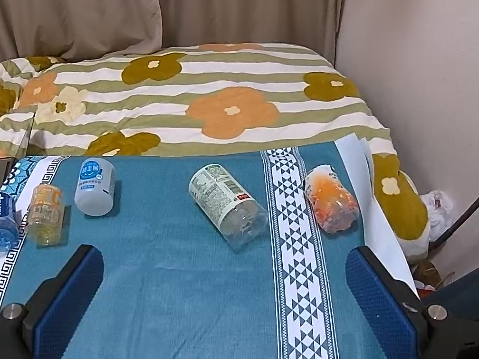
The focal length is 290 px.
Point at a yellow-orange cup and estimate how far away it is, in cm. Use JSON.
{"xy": [45, 213], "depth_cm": 36.6}
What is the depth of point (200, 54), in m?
1.206
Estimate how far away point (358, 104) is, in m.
0.880
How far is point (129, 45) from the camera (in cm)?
137.0
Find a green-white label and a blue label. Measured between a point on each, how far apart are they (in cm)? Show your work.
Green-white label: at (227, 206), depth ≈ 36.2 cm
Blue label: at (95, 187), depth ≈ 39.5 cm
Difference in the image plane ≈ 19.0 cm
Depth difference = 39.5 - 36.2 = 3.3 cm
Total distance = √(difference in the image plane² + depth difference²) = √(19.0² + 3.3²) = 19.3 cm
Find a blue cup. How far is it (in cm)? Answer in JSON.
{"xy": [1, 216], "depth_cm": 35.6}
